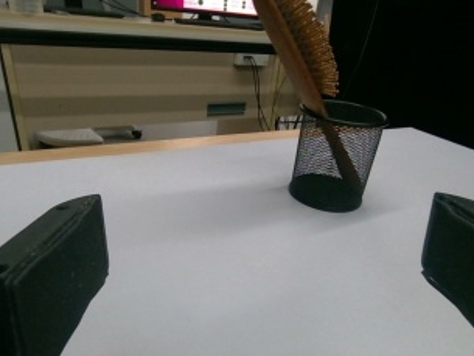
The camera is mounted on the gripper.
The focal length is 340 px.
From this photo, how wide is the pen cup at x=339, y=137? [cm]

That'd be about 7.7 centimeters.

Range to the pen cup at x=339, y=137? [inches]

It's 12.4 inches away.

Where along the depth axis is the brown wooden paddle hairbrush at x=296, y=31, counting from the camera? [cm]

The brown wooden paddle hairbrush at x=296, y=31 sits about 28.5 centimeters away.

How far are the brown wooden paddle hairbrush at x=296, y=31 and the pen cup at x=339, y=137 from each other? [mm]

Looks like 102 millimeters.

